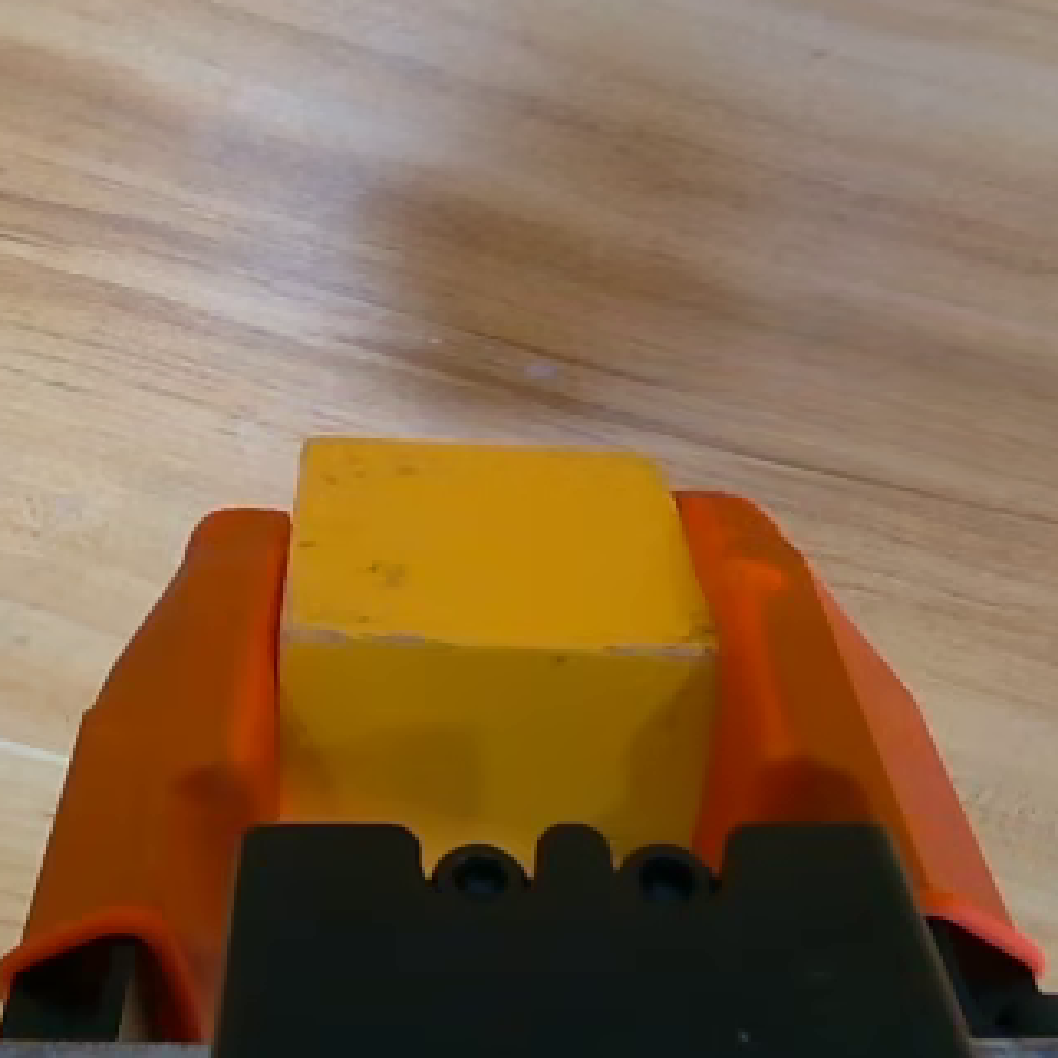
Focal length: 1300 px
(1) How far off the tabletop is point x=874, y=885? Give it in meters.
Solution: roughly 0.128 m
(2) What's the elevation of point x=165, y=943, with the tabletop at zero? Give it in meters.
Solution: roughly 0.126 m
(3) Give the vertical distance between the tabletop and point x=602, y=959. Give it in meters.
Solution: roughly 0.136 m
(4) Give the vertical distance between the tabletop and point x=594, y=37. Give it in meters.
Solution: roughly 0.000 m
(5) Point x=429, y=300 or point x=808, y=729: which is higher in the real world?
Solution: point x=808, y=729
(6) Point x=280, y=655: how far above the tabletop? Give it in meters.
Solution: roughly 0.093 m
